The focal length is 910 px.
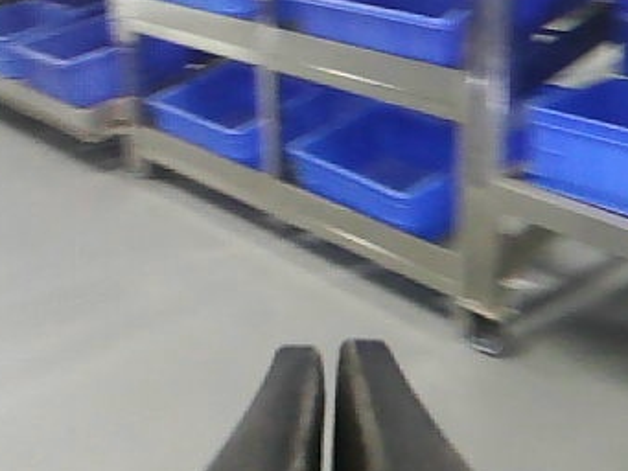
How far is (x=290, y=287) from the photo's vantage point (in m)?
2.164

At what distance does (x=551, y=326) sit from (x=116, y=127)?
1.429 meters

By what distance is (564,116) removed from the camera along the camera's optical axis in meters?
1.643

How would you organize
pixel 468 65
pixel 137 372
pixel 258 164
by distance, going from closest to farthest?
pixel 468 65 < pixel 137 372 < pixel 258 164

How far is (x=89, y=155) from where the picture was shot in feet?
9.807

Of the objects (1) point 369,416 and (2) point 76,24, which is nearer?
(1) point 369,416

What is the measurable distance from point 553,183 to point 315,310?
25.04 inches

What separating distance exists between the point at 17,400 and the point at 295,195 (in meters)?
0.805

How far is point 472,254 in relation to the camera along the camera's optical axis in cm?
185.1

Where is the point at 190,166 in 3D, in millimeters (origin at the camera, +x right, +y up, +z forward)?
(-345, 194, 2553)

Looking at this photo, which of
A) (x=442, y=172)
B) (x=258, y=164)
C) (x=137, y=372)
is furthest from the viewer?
(x=258, y=164)

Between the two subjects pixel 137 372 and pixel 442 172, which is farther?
pixel 442 172

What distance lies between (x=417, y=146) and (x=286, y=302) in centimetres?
50.9

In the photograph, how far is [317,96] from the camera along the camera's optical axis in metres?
2.305

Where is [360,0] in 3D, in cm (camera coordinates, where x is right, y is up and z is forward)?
(10.8, 55.1, 210.9)

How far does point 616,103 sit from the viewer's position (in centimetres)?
183.9

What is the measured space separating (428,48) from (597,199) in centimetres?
44.6

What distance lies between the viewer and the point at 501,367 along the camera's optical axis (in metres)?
1.861

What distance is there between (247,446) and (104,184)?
2.743m

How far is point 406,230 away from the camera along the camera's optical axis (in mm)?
2000

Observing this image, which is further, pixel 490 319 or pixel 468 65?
pixel 490 319

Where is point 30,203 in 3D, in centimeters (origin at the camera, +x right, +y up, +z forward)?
(-80.9, 9.4, 263.2)

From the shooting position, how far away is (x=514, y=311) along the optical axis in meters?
1.904
